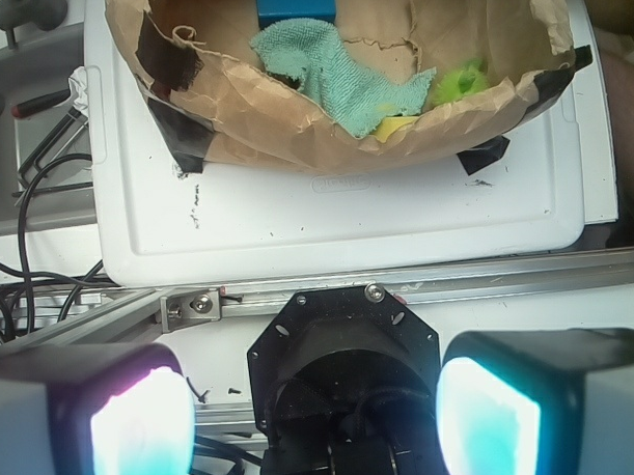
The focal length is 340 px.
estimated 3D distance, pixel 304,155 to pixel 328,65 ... 12.3cm.
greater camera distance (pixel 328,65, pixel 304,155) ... Pixel 328,65.
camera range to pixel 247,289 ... 29.7cm.
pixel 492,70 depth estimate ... 25.8cm.
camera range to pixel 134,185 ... 29.4cm.
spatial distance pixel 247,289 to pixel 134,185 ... 13.7cm.
